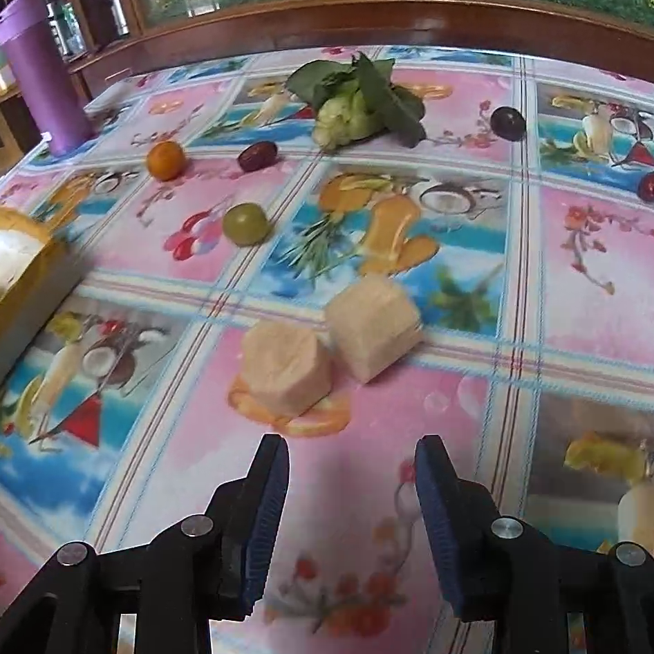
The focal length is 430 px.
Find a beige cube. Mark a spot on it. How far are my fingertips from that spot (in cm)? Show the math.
Where the fingertips would meet: at (349, 453), depth ≈ 12.9 cm
Beige cube: at (375, 325), depth ≈ 15.4 cm
Forward = object depth - fingertip depth = 15.4 - 12.9 = 2.5 cm
Right of the fingertips ≈ 0.9 cm
Down from the fingertips ≈ -4.0 cm
Total distance = √(forward² + right² + down²) = √(2.5² + 0.9² + (-4.0)²) = 4.8 cm
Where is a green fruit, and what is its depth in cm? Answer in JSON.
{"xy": [244, 222], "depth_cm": 22.2}
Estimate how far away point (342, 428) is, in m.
0.164
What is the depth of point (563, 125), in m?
0.278
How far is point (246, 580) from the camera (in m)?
0.067
